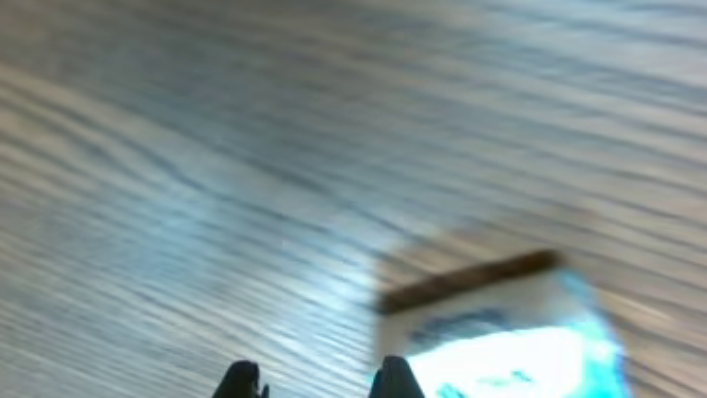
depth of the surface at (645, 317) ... 6.8 inches.
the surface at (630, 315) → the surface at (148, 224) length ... 5.2 inches.
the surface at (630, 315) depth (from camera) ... 6.8 inches.
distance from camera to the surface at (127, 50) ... 5.5 inches.
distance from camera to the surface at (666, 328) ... 6.9 inches.
